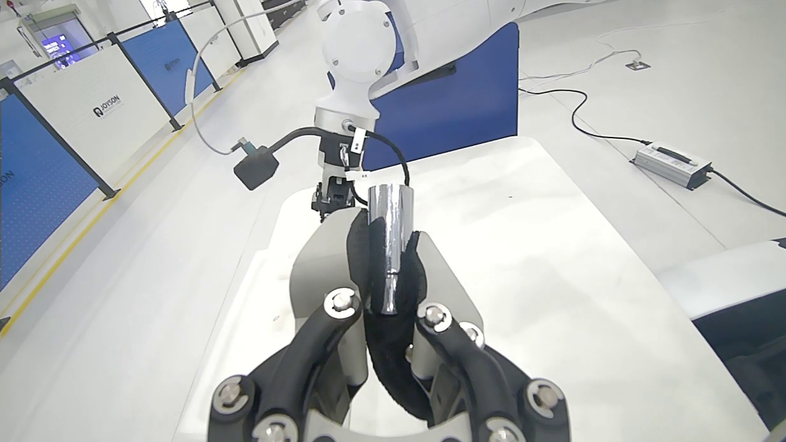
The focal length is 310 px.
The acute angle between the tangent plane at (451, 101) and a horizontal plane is 90°.
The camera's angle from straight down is 51°.
